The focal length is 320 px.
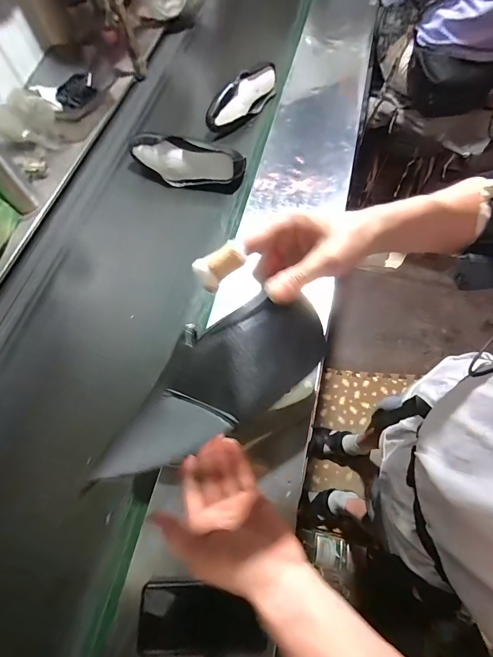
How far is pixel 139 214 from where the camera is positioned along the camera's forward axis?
1025 millimetres

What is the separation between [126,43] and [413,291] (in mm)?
1412

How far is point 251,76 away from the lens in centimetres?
89.3

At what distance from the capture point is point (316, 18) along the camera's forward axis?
108.0 cm

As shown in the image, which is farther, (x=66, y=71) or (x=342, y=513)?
(x=342, y=513)

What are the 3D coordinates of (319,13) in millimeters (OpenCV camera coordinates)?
(235, -1011, 1077)

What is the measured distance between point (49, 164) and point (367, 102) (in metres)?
0.96

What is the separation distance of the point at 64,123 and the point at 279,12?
2.715ft

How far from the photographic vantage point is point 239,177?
83.0 cm

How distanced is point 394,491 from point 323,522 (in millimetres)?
956

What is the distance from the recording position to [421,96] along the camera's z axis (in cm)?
97.6

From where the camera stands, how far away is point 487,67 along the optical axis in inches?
34.47

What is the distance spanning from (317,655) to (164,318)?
967 millimetres

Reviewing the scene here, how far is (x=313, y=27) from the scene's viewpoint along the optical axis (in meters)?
1.10

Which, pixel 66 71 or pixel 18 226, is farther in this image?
pixel 66 71

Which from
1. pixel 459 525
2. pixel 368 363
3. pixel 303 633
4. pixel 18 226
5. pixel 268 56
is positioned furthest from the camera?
pixel 368 363

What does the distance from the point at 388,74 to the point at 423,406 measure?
41.56 inches

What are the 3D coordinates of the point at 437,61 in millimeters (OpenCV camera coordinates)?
(510, -710, 882)

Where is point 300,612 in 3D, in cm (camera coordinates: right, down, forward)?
(4.4, 23.2, 25.4)

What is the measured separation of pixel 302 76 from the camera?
38.54 inches

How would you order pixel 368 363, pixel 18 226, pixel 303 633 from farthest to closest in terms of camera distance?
1. pixel 368 363
2. pixel 18 226
3. pixel 303 633

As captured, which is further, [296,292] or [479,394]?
[479,394]

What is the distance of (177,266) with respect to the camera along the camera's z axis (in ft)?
3.59
